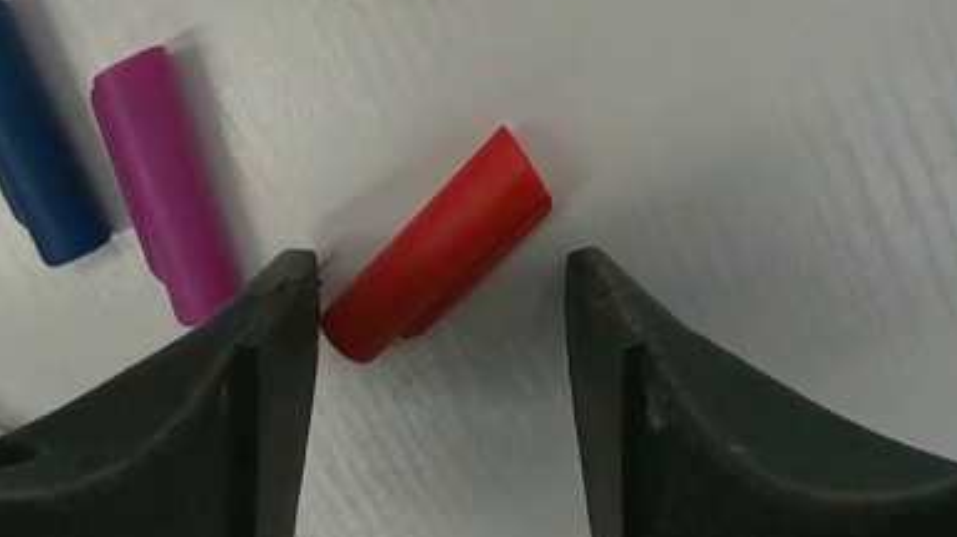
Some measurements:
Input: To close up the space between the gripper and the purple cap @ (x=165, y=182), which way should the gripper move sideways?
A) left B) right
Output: A
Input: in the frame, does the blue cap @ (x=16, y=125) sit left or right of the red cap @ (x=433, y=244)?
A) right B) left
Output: B
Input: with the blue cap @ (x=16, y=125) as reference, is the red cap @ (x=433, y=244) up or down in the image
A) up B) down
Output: B
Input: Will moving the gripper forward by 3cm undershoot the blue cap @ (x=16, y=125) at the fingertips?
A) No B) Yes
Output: A
